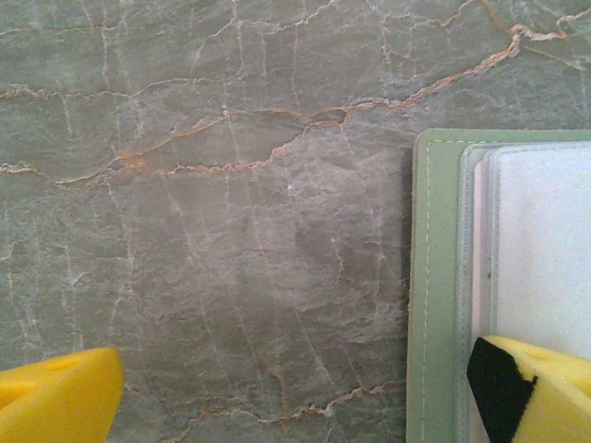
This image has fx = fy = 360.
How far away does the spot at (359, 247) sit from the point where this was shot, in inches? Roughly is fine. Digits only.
4
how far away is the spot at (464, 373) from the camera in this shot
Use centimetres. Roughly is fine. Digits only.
10
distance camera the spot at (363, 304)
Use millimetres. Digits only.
106
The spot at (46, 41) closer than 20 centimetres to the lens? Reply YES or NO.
YES
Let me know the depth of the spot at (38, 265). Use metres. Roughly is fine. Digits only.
0.12
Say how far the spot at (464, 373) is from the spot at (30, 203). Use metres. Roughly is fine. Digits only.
0.15
